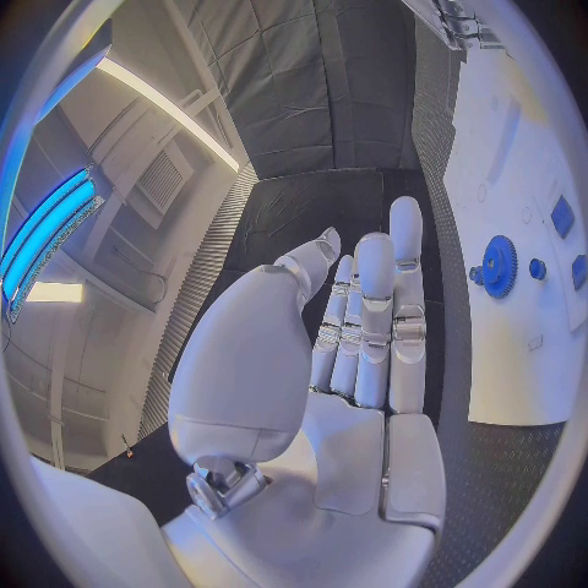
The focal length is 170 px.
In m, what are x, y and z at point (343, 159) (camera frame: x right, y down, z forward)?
(0.322, -0.747, 0.979)

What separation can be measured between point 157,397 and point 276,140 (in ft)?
6.179

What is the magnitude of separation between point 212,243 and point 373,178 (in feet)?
4.342

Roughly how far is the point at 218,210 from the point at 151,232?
0.869 m

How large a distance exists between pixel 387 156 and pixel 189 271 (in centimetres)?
174.5

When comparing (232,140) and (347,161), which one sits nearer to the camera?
(347,161)

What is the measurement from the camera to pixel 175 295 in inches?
51.54

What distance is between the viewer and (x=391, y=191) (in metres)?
0.825

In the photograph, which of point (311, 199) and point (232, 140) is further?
point (232, 140)

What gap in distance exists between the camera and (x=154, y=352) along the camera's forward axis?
117.9cm

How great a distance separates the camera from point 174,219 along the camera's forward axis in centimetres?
157.7

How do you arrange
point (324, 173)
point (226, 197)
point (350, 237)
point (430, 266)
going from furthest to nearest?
1. point (226, 197)
2. point (324, 173)
3. point (350, 237)
4. point (430, 266)

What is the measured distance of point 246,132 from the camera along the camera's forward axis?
1.010 m

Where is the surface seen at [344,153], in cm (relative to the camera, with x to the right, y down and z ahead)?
(32.3, -76.3, 94.3)

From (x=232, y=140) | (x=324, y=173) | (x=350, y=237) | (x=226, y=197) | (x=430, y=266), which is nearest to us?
(x=430, y=266)

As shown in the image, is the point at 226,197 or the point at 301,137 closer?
the point at 301,137

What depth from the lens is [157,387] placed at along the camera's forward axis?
3.388 ft

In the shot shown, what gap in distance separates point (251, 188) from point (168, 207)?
109.7cm

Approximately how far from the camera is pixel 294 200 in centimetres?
108.2

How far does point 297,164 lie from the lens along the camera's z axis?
1129mm

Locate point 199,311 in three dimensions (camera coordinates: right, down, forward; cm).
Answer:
(-70.5, 9.4, 108.2)

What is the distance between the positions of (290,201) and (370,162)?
1.937ft

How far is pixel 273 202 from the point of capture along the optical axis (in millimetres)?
1156
